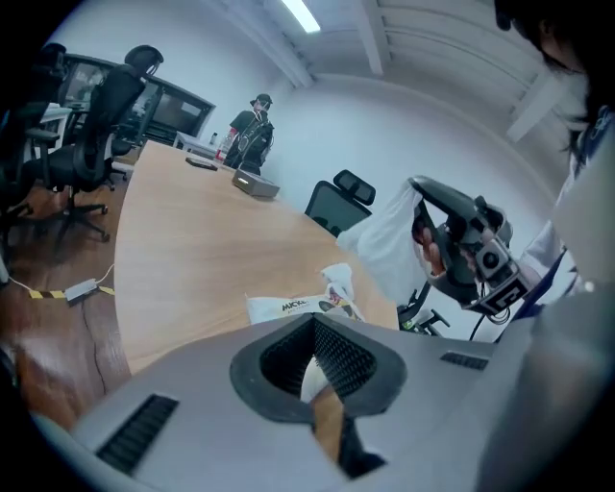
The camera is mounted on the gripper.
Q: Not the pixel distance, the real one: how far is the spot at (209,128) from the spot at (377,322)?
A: 3109 millimeters
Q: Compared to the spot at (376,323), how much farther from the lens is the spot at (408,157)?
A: 937 millimeters
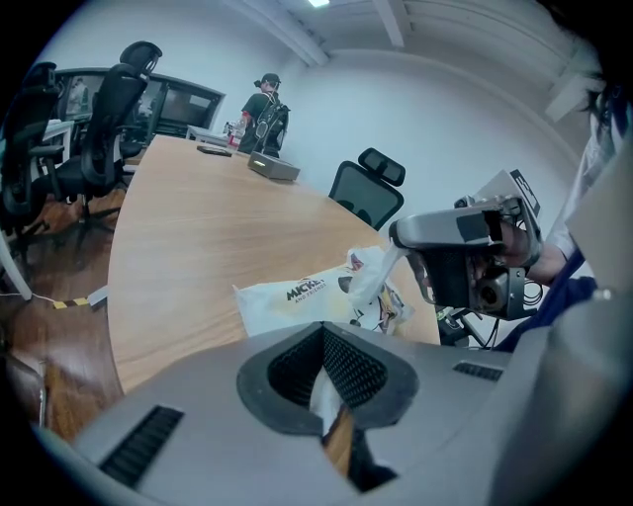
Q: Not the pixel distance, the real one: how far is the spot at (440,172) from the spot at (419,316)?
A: 1466 millimeters
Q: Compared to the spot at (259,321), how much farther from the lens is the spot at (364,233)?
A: 412 millimeters
